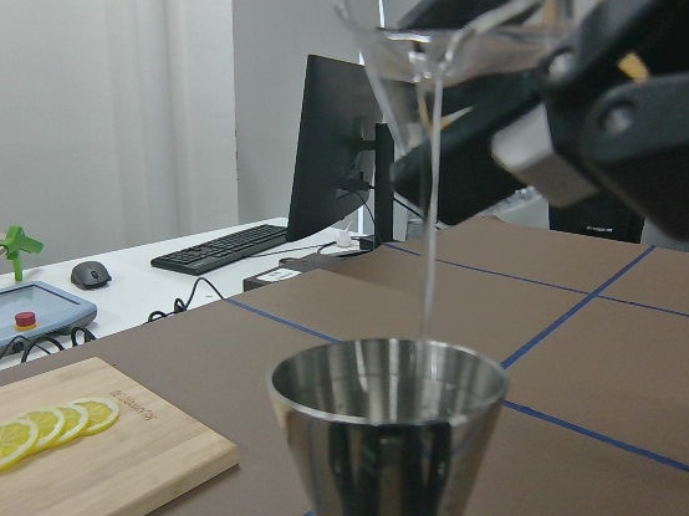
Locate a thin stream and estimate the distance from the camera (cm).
<429, 221>, 18cm
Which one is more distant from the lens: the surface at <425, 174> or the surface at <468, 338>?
The surface at <468, 338> is further away.
